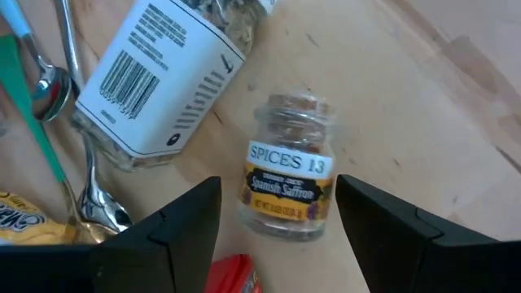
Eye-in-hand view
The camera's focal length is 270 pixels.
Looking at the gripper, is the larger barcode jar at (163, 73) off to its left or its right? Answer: The larger barcode jar at (163, 73)? left.
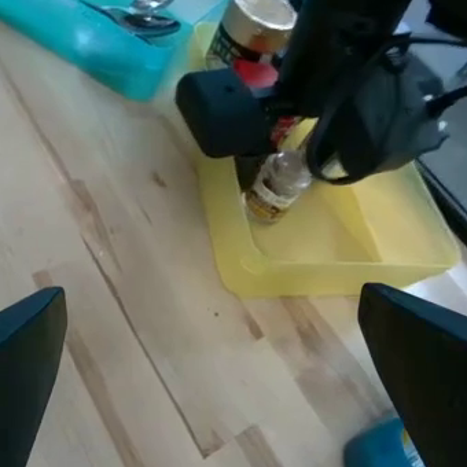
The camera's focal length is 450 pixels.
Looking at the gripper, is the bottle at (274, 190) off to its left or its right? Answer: The bottle at (274, 190)? right.
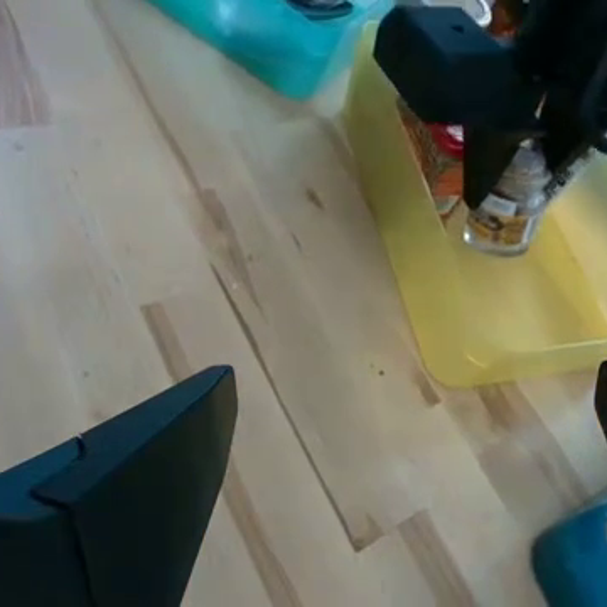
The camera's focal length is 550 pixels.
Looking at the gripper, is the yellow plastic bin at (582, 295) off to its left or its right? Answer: The yellow plastic bin at (582, 295)? right.
